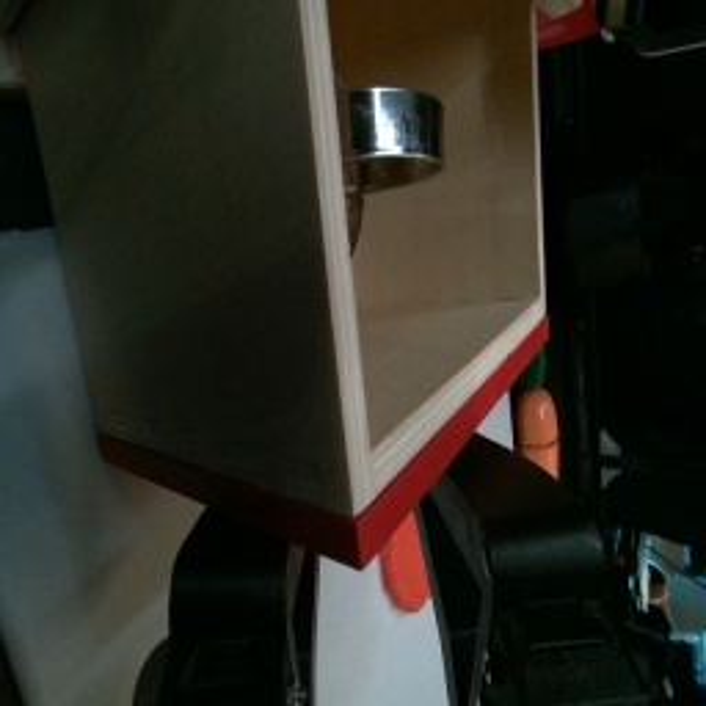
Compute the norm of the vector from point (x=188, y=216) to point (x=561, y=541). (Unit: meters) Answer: about 0.078 m
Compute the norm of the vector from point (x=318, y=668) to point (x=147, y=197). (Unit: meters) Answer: about 0.170 m
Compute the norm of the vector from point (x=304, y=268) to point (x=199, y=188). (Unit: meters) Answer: about 0.026 m
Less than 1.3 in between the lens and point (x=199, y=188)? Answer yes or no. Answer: no
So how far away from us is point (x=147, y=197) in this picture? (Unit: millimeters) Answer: about 85 mm
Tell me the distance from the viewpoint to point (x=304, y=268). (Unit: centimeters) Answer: about 6.4 cm
